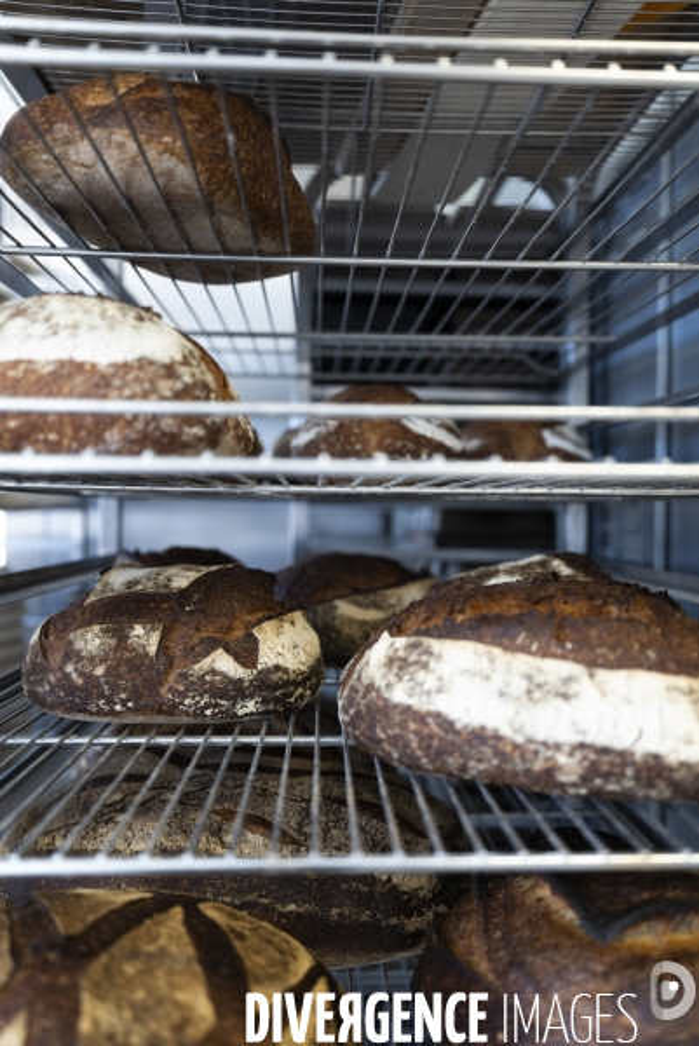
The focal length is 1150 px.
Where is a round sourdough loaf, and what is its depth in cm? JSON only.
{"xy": [175, 649], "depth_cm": 86.5}
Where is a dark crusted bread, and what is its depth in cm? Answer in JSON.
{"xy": [265, 896], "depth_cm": 83.3}
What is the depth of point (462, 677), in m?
0.723
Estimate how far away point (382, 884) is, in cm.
84.6
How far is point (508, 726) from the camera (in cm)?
70.2
